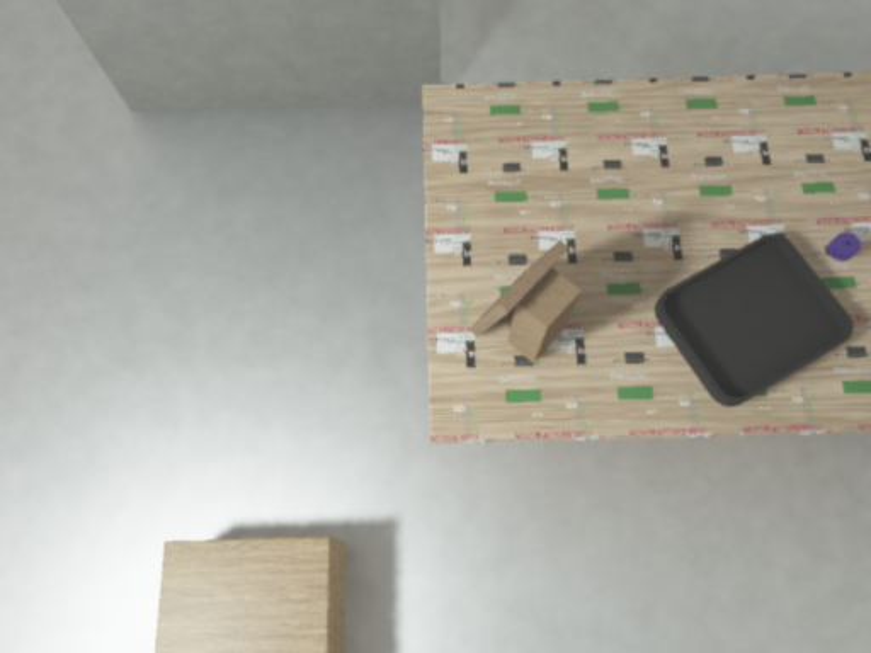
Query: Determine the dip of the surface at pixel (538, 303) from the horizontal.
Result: 1 degree
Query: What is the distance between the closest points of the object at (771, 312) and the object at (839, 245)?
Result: 0.050 meters
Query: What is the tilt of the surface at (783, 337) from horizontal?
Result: 0 degrees
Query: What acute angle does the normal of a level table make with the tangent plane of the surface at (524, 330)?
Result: 0 degrees
